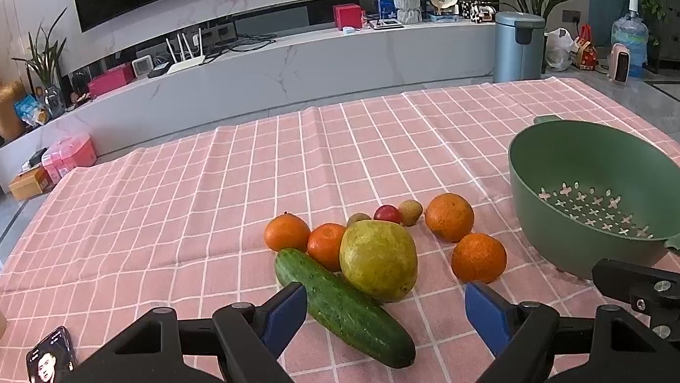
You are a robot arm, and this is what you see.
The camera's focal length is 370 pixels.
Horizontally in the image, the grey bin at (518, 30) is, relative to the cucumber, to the right.
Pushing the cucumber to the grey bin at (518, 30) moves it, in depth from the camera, farther
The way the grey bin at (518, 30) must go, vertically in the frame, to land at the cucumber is down.
